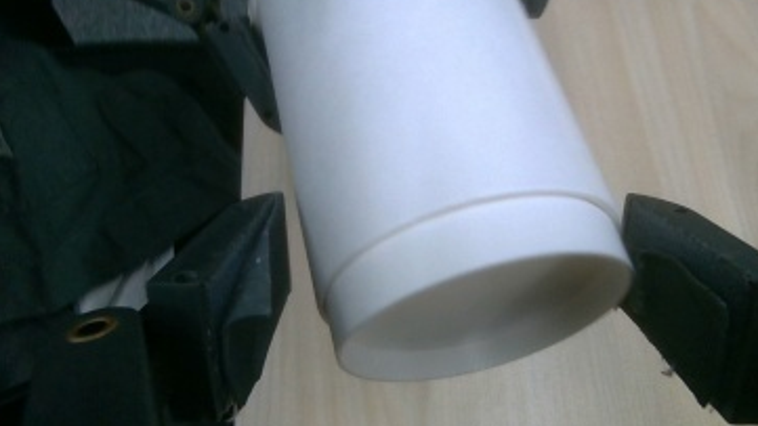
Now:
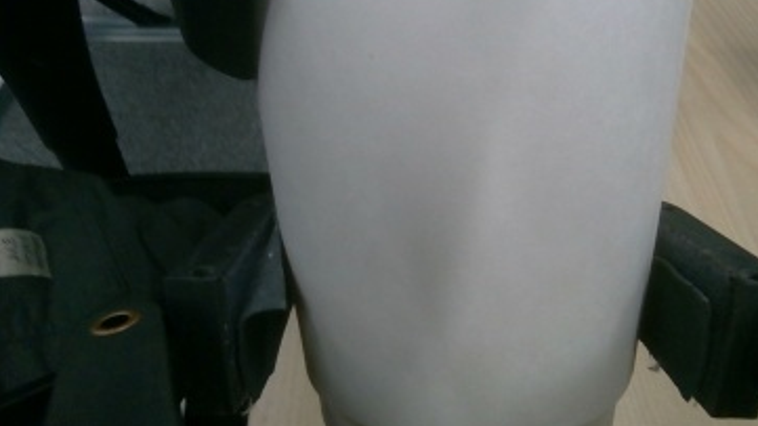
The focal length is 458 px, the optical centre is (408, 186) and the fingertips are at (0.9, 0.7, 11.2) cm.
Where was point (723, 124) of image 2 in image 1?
out of view
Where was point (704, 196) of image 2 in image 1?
[673, 69]
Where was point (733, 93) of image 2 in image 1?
out of view
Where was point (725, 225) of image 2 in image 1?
[688, 99]
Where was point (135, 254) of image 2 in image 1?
[99, 131]
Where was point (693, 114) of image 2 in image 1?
out of view
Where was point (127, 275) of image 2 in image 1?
[94, 153]
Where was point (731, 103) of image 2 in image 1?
out of view
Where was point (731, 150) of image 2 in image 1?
[708, 20]
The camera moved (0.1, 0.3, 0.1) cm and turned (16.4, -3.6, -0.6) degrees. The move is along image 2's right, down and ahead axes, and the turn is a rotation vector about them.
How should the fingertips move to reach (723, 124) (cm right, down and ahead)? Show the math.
Same point in image 1: out of view, so can't triangulate
Depth by eye ≈ 26.7 cm
Right of the camera = (x - centre x) · depth / focal length = (723 - 408) · 26.7 / 458 = 18.4 cm
Down from the camera = (y - centre y) · depth / focal length = (124 - 186) · 26.7 / 458 = -3.6 cm
From the fingertips = (right, down, depth) - fingertips = (18.4, -3.6, 26.7) - (0.9, 0.7, 11.2) = (17.5, -4.3, 15.5) cm
Between the fingers? no
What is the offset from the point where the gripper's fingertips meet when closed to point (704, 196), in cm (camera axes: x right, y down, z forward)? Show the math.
Same point in image 1: (673, 69)
Lens distortion: small
Corrected for the turn = (673, 69) rotated by (-16.4, 3.6, 0.6) degrees = (705, 204)
Shift in y = 204 - 196 = 8 px, too small to triangulate
Depth by eye ≈ 23.6 cm
Right of the camera = (x - centre x) · depth / focal length = (704 - 408) · 23.6 / 458 = 15.3 cm
Down from the camera = (y - centre y) · depth / focal length = (196 - 186) · 23.6 / 458 = 0.5 cm
From the fingertips = (right, down, depth) - fingertips = (15.3, 0.5, 23.6) - (0.9, 0.7, 11.2) = (14.4, -0.2, 12.4) cm
Between the fingers? no
